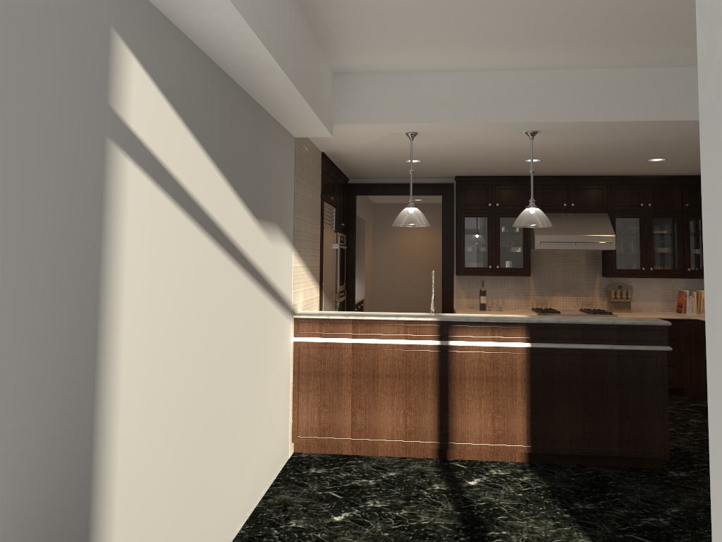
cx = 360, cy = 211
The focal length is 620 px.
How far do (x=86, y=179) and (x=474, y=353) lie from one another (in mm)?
3542

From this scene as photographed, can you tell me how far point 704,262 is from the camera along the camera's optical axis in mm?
1135

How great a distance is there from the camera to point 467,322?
15.7 ft

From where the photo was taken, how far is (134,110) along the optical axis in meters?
2.22

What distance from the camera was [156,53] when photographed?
2.40 m

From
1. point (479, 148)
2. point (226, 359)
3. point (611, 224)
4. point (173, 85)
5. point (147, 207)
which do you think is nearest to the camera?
point (147, 207)

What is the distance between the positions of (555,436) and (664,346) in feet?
3.43

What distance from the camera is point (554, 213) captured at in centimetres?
771

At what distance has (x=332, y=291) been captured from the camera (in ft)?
22.8

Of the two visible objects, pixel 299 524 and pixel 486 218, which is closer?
pixel 299 524

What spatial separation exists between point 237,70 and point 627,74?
3.09 metres

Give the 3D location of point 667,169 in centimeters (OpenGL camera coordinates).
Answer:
(349, 49, -709)

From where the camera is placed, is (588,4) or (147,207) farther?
(588,4)

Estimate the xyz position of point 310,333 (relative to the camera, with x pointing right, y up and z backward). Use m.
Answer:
(-0.40, -0.96, -4.91)

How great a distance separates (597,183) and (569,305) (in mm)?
1570

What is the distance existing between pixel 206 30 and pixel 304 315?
2.77 metres

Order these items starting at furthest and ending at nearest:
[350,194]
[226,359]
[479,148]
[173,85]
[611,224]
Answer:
[350,194] > [611,224] > [479,148] > [226,359] > [173,85]

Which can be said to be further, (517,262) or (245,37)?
(517,262)

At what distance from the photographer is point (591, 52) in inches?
173

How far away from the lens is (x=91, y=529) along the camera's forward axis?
1.95 m

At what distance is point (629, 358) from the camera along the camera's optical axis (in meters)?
4.65

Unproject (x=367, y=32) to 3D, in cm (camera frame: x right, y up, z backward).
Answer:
(4, 117, -404)

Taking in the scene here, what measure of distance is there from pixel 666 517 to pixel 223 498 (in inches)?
104
